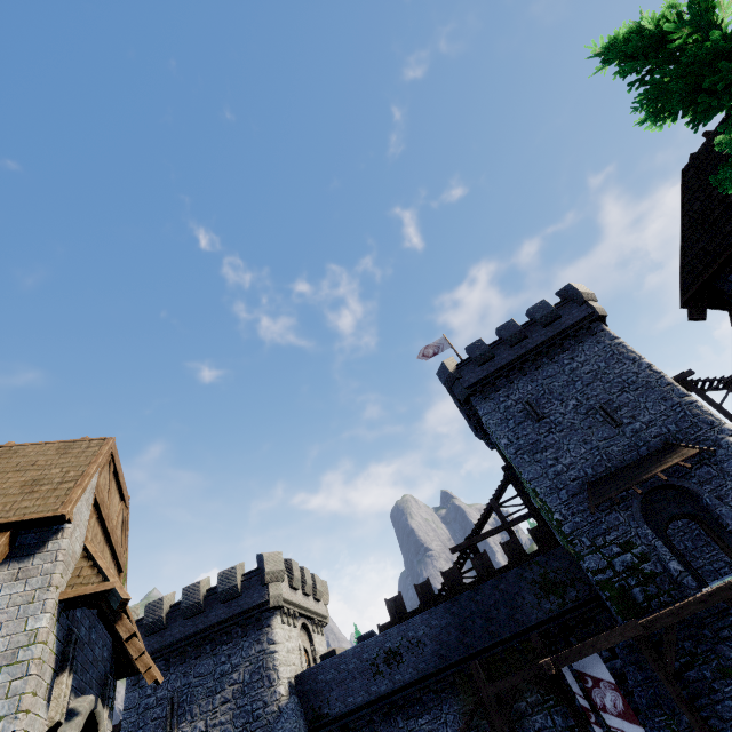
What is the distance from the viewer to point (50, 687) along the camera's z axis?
214 inches

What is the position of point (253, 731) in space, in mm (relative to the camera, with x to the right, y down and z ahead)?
(-6022, 19532, 19562)

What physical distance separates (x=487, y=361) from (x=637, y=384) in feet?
28.2

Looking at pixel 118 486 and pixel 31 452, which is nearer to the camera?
pixel 31 452

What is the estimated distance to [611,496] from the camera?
1838 centimetres

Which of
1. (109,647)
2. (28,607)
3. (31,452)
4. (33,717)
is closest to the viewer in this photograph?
(33,717)

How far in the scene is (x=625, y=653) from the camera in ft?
50.8

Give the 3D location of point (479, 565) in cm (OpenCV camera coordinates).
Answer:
(694, 1218, 2233)

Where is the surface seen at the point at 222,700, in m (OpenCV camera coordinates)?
(-8.13, 18.94, 20.72)

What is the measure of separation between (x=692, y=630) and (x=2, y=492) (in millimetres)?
23353

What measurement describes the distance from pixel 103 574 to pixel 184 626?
22.3 metres

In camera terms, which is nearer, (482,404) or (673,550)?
(673,550)

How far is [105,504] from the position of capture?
866 centimetres

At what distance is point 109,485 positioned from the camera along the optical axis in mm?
9344

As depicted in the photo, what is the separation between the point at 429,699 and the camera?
19.4 m

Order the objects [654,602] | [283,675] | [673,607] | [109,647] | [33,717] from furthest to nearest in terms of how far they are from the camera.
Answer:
[283,675] > [654,602] > [673,607] > [109,647] > [33,717]

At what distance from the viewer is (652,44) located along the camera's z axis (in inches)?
235

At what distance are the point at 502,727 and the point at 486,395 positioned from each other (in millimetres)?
16558

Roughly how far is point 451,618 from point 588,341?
61.5 ft

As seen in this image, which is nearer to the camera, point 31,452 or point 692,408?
point 31,452

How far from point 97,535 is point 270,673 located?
1875cm

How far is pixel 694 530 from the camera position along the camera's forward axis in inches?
893

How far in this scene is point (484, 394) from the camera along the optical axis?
986 inches
